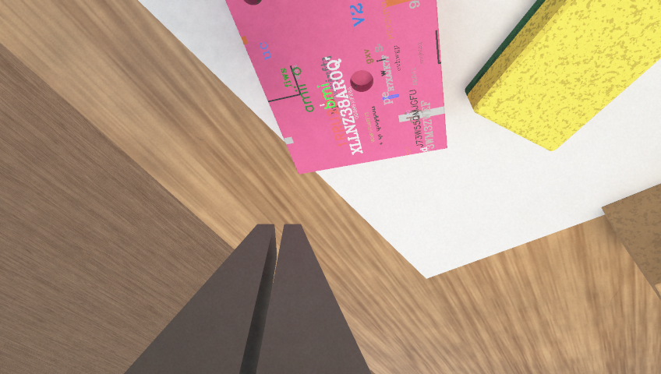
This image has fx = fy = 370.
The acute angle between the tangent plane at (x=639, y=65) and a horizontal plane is 0°.
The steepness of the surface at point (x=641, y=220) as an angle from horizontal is 90°.
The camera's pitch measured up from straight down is 42°.
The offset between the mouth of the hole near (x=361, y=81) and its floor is 0.7 centimeters.
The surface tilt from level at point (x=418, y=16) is 0°.
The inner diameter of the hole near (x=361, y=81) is 1.2 centimeters.
